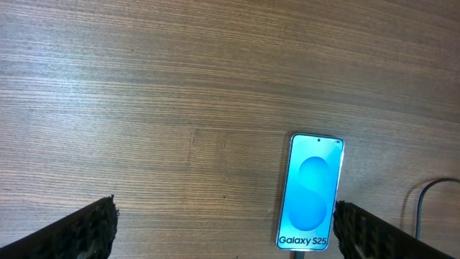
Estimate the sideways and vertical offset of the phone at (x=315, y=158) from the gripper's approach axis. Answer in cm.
Shift 10.5 centimeters to the right and 8.5 centimeters down.
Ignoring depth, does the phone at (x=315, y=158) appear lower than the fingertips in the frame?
No.
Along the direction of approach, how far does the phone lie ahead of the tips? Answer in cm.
17.1 centimeters.
